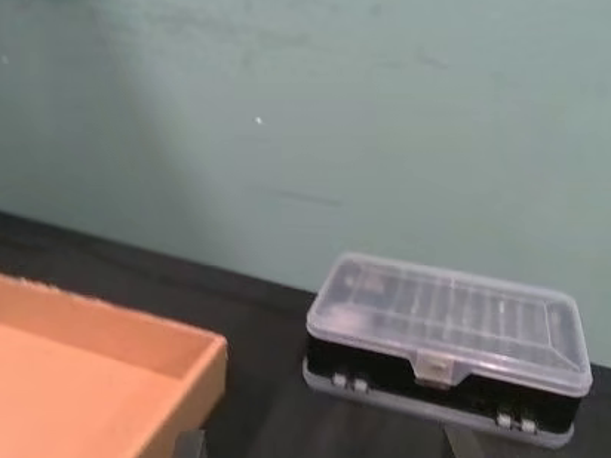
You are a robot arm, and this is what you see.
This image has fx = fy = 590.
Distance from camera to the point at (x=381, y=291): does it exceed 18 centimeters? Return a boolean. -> True
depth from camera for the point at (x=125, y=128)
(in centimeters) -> Roughly 79.5 centimeters from the viewpoint.
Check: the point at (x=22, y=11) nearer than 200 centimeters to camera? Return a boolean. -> True
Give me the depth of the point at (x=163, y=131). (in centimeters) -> Close to 77.3 centimeters.
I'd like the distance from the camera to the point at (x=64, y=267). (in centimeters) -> Its depth is about 45.8 centimeters.
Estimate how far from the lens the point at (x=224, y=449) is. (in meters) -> The depth is 0.308 meters.
